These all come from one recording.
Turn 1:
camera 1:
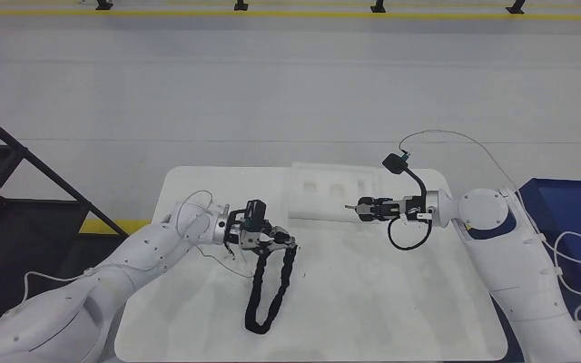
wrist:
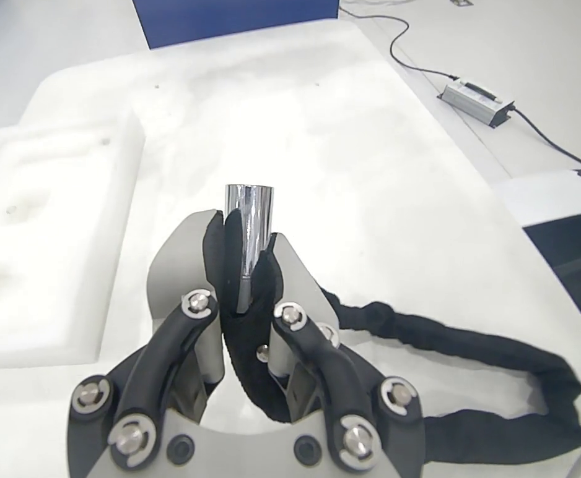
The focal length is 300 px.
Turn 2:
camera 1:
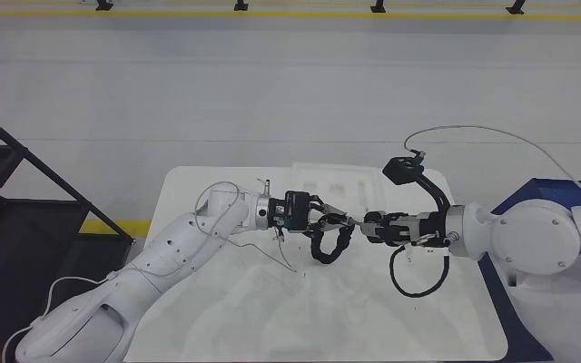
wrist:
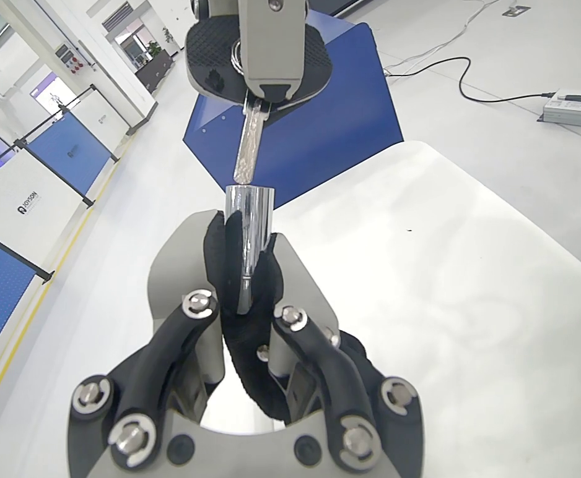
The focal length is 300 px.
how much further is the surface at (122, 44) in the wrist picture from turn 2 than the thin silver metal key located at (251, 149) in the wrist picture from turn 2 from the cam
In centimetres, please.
roughly 565.4 centimetres

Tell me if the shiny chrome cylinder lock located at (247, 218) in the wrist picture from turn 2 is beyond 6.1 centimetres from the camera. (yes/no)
yes

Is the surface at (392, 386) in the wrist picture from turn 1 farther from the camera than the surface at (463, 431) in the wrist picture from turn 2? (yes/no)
no

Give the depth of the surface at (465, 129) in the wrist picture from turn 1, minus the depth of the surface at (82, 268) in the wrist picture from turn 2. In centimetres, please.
-126.9 centimetres

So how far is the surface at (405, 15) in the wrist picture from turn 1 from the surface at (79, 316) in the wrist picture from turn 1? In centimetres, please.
roughly 245.6 centimetres

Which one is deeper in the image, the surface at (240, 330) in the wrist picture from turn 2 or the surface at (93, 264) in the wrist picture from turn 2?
the surface at (93, 264) in the wrist picture from turn 2

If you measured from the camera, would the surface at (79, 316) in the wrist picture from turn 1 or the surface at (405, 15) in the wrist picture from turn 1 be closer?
the surface at (79, 316) in the wrist picture from turn 1

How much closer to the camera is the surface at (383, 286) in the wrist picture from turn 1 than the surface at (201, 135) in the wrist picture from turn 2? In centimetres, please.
33.8 centimetres

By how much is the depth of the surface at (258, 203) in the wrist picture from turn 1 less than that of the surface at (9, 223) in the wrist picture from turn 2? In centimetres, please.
258.7 centimetres

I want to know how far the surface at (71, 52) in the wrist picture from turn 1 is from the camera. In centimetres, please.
roughly 183.0 centimetres

